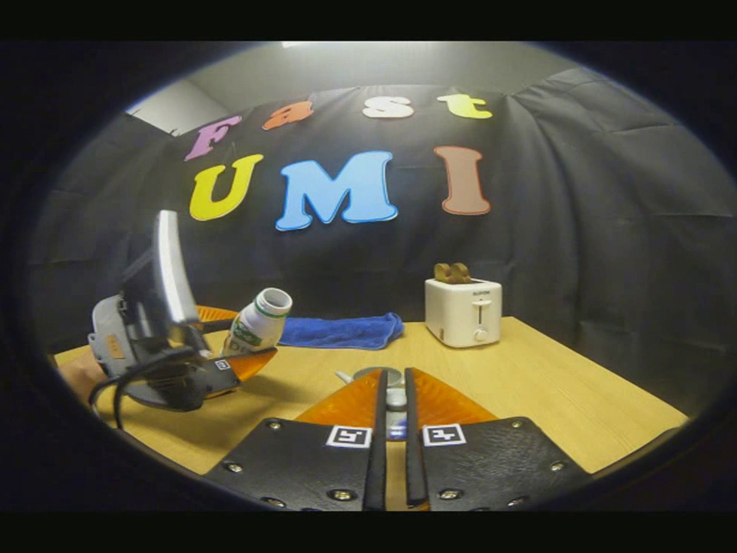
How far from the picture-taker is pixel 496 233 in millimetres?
662

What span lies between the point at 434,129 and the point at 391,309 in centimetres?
71.8

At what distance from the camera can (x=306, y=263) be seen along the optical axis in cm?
73.6

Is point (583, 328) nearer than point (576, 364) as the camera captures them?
No

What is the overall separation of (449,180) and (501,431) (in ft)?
2.476

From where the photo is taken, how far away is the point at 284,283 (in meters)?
0.751

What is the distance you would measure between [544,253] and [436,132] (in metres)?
0.579

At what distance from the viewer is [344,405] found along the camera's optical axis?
3.79 inches

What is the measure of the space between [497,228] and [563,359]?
48.5cm

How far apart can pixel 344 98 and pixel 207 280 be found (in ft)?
3.263

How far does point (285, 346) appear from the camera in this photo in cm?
54.9

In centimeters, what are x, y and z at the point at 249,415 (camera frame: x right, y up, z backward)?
(-15.6, -20.0, -23.8)

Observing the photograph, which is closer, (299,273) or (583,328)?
(583,328)

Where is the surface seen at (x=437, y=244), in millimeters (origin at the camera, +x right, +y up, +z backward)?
(199, 106, -685)

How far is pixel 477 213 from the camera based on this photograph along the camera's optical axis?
66.3 centimetres

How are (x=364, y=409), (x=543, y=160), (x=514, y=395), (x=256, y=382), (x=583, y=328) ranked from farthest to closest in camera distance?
(x=543, y=160)
(x=583, y=328)
(x=256, y=382)
(x=514, y=395)
(x=364, y=409)

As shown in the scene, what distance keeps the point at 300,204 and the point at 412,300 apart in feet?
1.607

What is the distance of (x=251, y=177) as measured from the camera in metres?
0.769

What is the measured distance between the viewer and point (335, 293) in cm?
73.6

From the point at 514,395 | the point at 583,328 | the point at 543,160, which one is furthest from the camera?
the point at 543,160

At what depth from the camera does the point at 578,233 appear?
47.9cm

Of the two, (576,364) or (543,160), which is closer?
(576,364)

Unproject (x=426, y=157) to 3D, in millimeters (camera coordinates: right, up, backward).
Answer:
(180, 435, -681)
